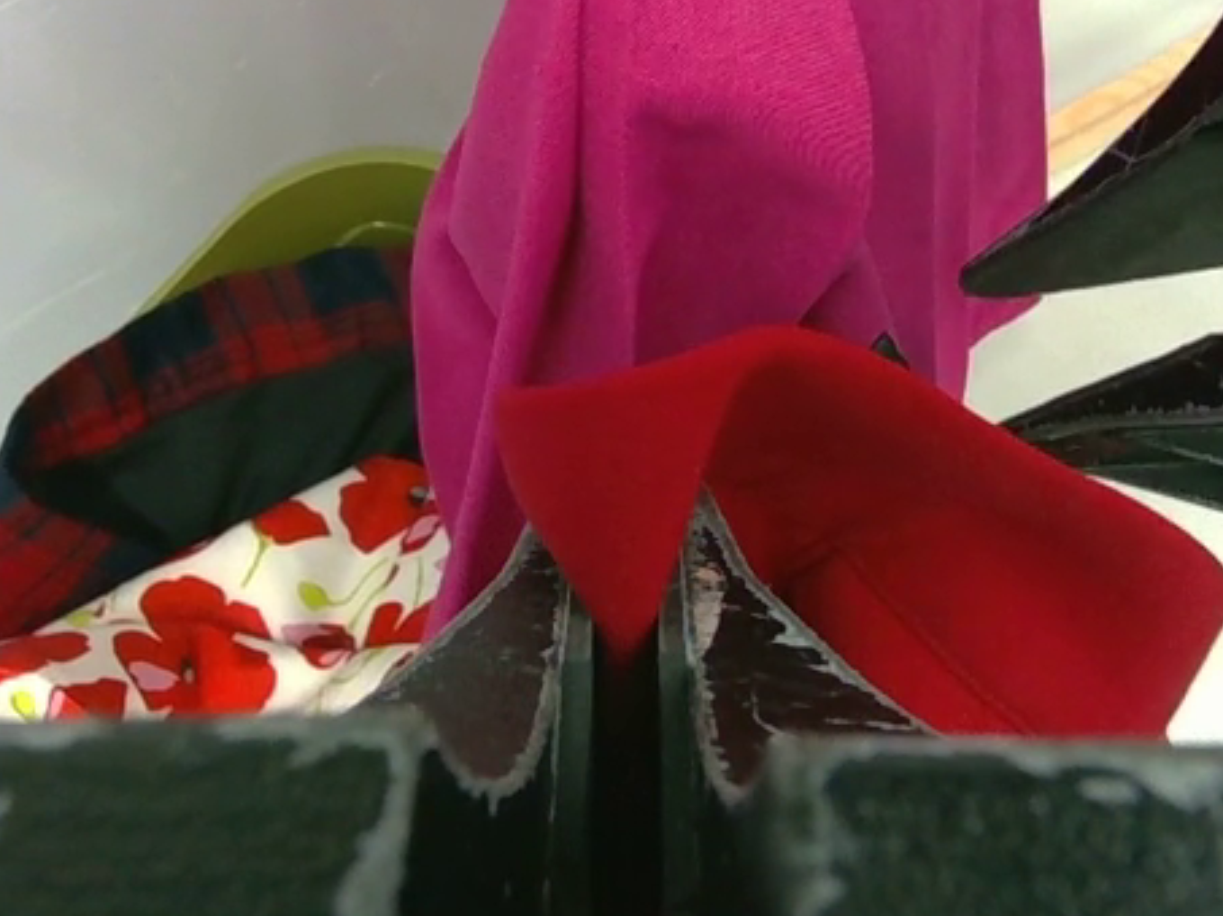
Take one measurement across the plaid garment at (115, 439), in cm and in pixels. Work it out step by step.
Actual size ≈ 8.3 cm
Opposite edges: (77, 358), (169, 554)
Size in pixels = √((169 - 77)² + (554 - 358)²) = 217 px
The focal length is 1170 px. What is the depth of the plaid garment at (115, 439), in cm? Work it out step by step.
Depth = focal length · actual size / size in pixels = 1170 · 8.3 / 217 = 44.8 cm
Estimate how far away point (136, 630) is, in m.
0.40
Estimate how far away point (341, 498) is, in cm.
46.9
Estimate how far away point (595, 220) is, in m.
0.19
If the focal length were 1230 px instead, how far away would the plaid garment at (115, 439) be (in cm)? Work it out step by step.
Depth = focal length · actual size / size in pixels = 1230 · 8.3 / 217 = 47.0 cm
